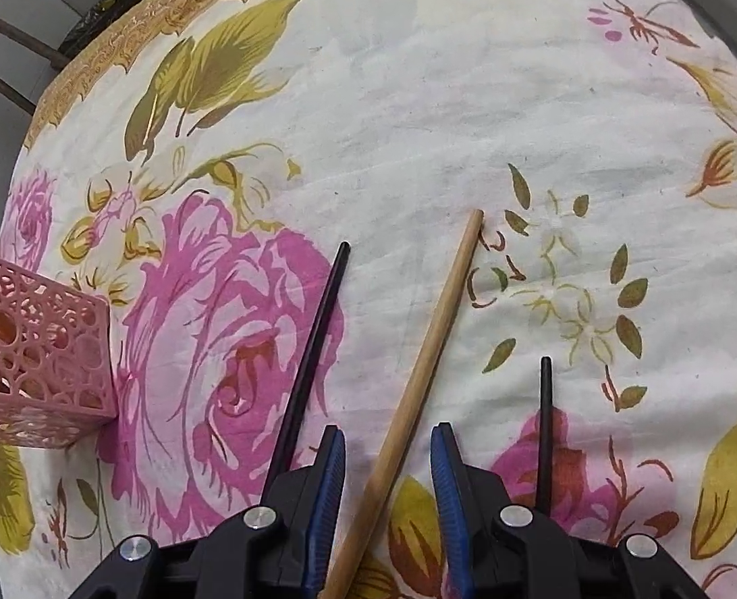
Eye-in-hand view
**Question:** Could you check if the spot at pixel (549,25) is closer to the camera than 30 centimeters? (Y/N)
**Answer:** Y

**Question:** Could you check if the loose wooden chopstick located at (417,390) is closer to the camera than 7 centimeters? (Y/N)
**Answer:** N

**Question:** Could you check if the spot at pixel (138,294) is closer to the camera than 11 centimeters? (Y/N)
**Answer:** N

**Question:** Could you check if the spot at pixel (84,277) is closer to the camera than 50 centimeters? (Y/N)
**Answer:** Y

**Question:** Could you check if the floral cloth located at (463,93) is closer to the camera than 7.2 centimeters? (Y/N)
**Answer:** N

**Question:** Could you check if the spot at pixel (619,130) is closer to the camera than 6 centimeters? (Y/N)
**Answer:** N

